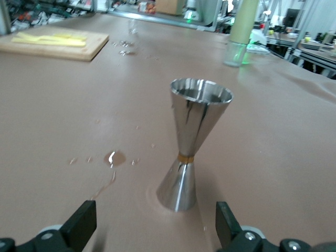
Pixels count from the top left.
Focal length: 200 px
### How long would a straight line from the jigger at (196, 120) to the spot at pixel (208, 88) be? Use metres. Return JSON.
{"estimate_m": 0.038}

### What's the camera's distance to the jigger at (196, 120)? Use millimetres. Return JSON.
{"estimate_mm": 143}

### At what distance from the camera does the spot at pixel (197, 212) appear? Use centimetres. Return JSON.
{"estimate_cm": 19.5}

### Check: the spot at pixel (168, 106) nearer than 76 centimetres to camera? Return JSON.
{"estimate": true}

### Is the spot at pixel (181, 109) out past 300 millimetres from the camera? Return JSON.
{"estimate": false}

